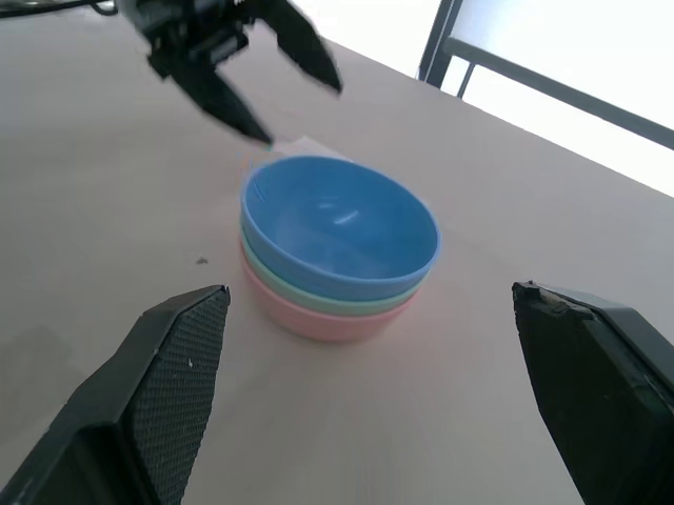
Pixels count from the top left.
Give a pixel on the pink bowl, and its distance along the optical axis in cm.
(316,324), 25.7 cm
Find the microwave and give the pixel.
microwave not visible
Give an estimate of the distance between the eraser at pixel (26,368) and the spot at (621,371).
not in view
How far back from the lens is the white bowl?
not in this picture
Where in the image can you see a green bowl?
(315,300)
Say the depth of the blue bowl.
33.9 cm
